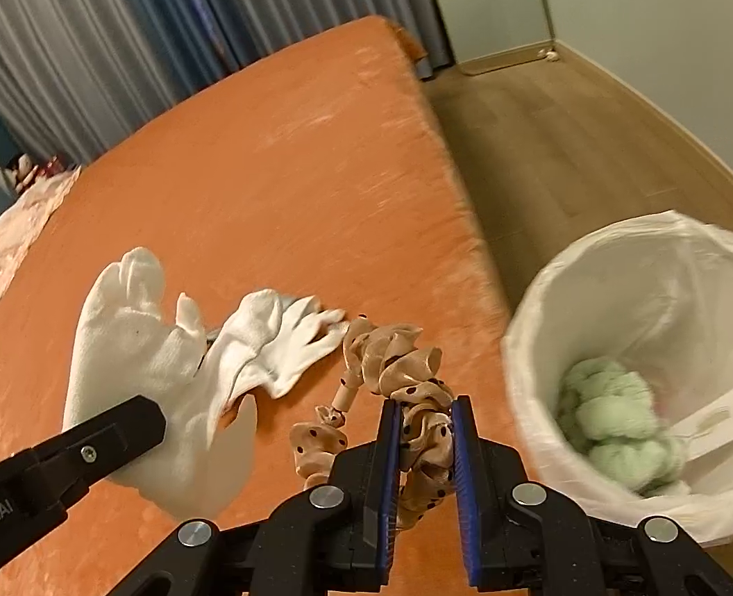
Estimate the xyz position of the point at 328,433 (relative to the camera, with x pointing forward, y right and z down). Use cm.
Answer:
(14.9, -1.4, 4.8)

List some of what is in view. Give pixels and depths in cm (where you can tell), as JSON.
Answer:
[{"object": "green wad", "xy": [619, 417], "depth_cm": 31.0}, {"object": "pink dotted scrunchie headband", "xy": [403, 389]}]

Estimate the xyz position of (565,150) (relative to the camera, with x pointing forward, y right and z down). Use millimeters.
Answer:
(1198, 613, -473)

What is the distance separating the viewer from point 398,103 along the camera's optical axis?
67.5 cm

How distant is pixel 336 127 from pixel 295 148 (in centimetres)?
7.6

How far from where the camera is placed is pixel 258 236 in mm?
550

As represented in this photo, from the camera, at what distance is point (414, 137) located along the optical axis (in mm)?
582

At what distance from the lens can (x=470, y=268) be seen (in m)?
0.394

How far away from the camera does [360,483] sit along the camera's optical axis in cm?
8.6

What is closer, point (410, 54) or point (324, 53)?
point (324, 53)

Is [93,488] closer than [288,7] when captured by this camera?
Yes

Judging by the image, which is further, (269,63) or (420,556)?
(269,63)

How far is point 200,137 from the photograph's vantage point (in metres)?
0.981

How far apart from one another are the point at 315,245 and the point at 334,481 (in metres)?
0.413

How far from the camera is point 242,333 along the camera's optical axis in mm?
416

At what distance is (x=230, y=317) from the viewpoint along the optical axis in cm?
44.6

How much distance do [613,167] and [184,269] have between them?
115.4 cm

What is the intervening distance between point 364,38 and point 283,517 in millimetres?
1238
